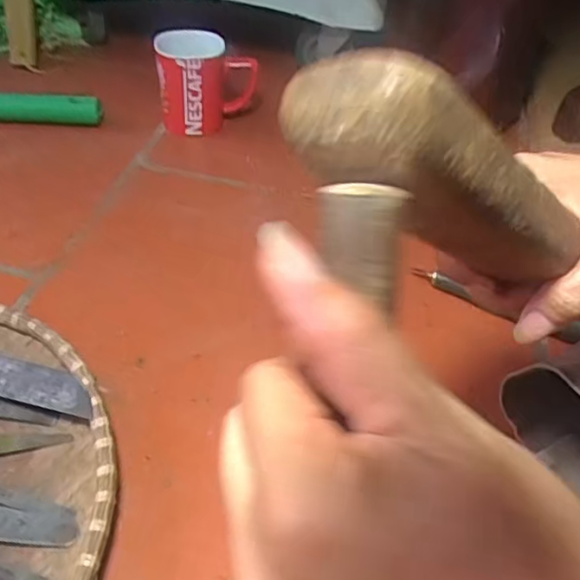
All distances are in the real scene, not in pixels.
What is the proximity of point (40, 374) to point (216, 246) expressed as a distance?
20.2cm

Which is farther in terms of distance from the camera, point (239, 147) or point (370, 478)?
point (239, 147)

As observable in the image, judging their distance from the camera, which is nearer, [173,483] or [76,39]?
[173,483]

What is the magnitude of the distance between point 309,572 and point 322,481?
18mm

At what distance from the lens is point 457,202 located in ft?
0.563

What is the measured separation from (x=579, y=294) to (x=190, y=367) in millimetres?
289

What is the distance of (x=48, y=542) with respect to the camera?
34.9cm

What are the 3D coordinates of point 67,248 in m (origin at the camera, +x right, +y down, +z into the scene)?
(-0.199, -0.037, 0.554)

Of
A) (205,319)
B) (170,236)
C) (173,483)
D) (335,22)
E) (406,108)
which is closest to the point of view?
(406,108)

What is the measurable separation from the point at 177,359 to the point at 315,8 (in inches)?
19.37

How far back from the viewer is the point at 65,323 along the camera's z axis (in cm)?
48.4

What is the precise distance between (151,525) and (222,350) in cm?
14.0

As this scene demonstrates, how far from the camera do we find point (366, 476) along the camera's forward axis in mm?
125

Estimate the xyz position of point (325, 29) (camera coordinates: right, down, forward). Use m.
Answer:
(0.045, -0.327, 0.778)

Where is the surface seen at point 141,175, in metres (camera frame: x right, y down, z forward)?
(-0.154, -0.119, 0.643)

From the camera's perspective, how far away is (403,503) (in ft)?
0.404

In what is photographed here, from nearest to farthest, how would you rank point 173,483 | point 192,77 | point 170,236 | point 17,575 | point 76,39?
point 17,575 → point 173,483 → point 170,236 → point 192,77 → point 76,39

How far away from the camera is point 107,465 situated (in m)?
0.363

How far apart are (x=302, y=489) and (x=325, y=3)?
0.723m

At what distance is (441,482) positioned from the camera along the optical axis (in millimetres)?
125

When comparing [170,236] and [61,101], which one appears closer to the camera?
[170,236]

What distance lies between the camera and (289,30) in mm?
806

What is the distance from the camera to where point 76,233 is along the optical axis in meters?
0.575
